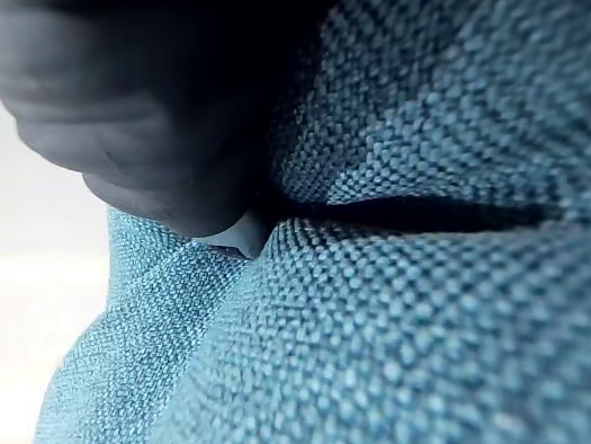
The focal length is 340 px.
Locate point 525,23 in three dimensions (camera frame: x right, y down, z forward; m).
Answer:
(0.026, -0.023, 0.040)

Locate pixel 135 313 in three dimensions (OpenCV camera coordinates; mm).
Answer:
(-45, 26, 93)

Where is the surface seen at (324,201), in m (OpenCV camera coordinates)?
(0.006, -0.004, 0.067)

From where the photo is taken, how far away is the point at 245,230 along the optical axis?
0.257 ft

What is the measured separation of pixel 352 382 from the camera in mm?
46

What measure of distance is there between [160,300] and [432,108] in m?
0.079

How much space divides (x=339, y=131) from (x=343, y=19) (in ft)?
0.053

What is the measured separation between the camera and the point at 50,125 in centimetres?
5.1

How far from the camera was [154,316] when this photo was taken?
0.293ft

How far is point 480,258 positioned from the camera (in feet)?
0.149

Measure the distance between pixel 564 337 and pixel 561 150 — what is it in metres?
0.023

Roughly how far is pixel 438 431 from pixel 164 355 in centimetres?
6.6

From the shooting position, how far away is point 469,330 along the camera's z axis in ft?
0.135

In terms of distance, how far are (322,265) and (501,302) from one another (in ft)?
0.083

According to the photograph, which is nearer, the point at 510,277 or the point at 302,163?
the point at 510,277

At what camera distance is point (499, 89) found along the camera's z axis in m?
0.045

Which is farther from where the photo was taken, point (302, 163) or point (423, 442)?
point (302, 163)

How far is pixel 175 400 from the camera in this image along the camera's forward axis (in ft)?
0.229

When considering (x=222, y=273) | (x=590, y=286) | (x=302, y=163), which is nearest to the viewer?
(x=590, y=286)

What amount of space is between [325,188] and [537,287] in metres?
0.035

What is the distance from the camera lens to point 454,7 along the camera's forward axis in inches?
1.67

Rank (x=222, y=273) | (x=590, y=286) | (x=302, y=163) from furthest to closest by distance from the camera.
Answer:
(x=222, y=273) → (x=302, y=163) → (x=590, y=286)
